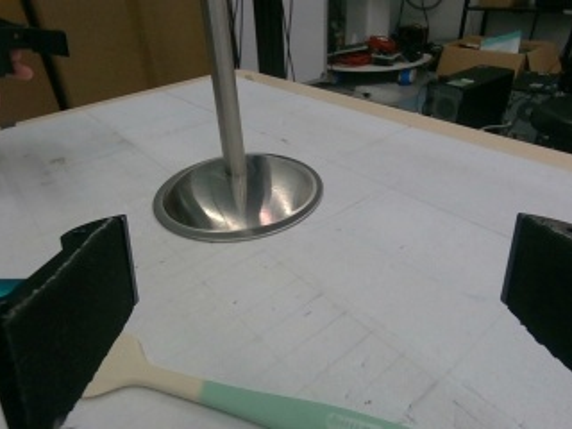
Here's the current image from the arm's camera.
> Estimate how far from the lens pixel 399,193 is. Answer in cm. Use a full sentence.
The estimated depth of pixel 399,193 from the camera is 32.6 cm.
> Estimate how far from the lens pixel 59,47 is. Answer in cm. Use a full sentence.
The estimated depth of pixel 59,47 from the camera is 37.5 cm.
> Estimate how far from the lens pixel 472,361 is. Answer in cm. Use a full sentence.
The estimated depth of pixel 472,361 from the camera is 19.1 cm.
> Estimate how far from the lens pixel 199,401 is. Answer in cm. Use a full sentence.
The estimated depth of pixel 199,401 from the camera is 18.1 cm.
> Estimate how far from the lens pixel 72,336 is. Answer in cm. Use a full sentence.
The estimated depth of pixel 72,336 from the camera is 6.8 cm.
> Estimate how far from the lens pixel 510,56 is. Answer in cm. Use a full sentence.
The estimated depth of pixel 510,56 from the camera is 210.5 cm.
